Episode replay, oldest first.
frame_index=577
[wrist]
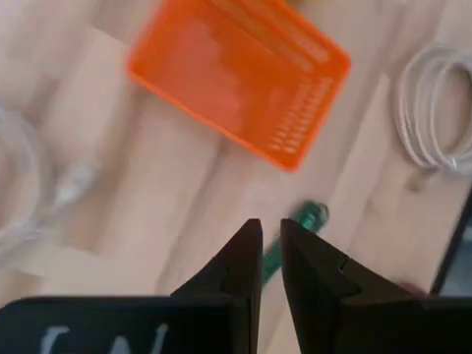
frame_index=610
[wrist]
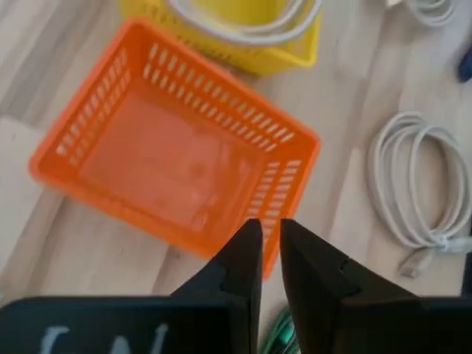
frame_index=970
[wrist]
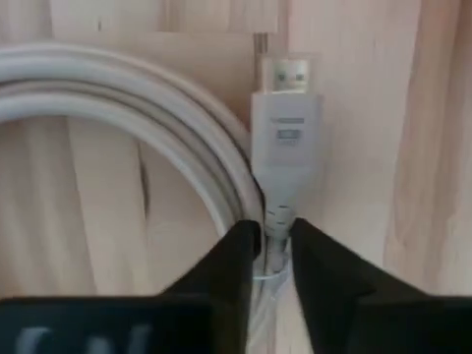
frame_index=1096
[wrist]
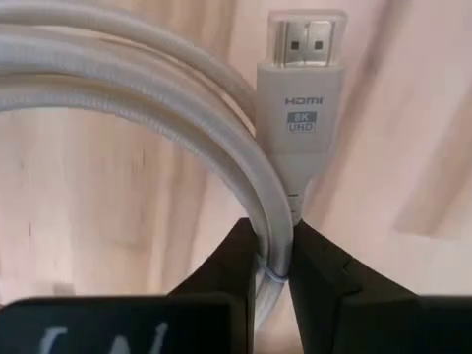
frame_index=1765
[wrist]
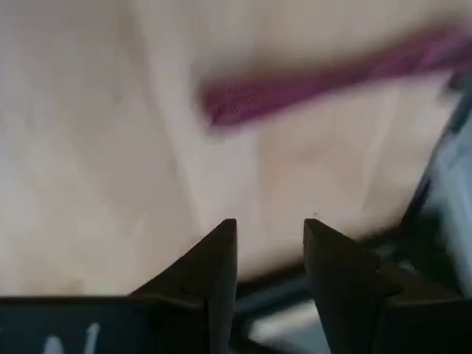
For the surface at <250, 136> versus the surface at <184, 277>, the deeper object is the surface at <250, 136>.
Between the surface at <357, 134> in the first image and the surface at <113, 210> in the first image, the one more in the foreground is the surface at <113, 210> in the first image.
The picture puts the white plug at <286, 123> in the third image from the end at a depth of 9.0 centimeters.
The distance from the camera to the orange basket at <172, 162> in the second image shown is 24.5 centimeters.
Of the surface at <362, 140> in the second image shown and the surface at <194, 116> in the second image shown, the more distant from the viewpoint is the surface at <362, 140> in the second image shown.
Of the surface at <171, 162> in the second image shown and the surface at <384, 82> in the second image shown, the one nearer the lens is the surface at <171, 162> in the second image shown.
